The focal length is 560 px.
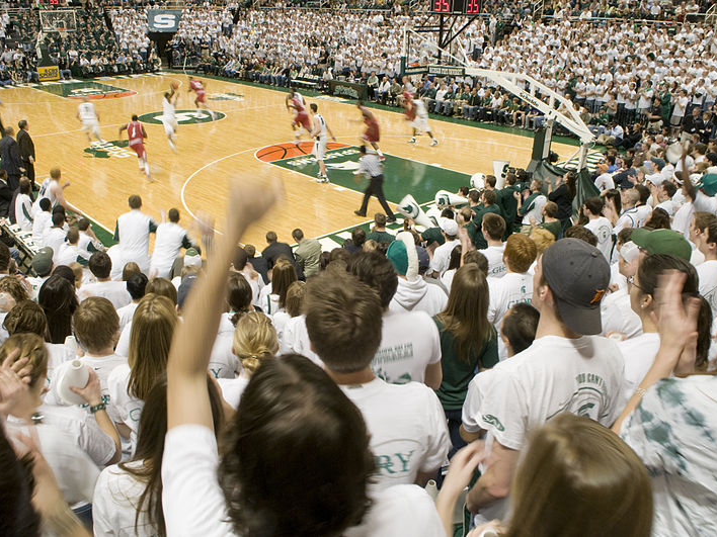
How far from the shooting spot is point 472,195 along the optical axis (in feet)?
27.9

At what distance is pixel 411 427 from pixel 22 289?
12.7ft

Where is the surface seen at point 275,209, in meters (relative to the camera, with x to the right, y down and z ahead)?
(-0.18, -0.13, 1.21)

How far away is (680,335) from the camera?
1999 mm

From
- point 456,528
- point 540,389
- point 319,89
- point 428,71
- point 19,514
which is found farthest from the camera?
point 319,89

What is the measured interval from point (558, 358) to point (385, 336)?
0.91 meters

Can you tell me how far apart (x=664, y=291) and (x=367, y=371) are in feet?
3.74

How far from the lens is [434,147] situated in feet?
52.9

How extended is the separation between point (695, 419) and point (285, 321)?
3245 mm

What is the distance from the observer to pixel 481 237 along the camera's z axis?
728cm

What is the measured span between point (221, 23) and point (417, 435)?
115 feet

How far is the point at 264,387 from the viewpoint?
3.91ft

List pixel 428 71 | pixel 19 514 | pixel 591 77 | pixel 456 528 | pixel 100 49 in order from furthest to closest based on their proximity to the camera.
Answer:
pixel 100 49 > pixel 591 77 > pixel 428 71 > pixel 456 528 > pixel 19 514

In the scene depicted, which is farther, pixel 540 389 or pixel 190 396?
pixel 540 389

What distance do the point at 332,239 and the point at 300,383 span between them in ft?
28.6

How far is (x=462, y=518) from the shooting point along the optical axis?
2.87 metres

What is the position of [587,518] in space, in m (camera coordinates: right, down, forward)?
(0.46, 0.50, 1.13)

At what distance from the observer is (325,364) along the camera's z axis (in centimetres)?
212

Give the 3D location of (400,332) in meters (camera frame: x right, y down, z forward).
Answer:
(0.21, 0.32, 2.83)

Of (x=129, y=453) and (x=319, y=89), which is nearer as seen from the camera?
(x=129, y=453)

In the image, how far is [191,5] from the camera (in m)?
34.2

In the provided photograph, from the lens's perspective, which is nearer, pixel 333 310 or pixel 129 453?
pixel 333 310

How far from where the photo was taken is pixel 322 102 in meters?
22.1
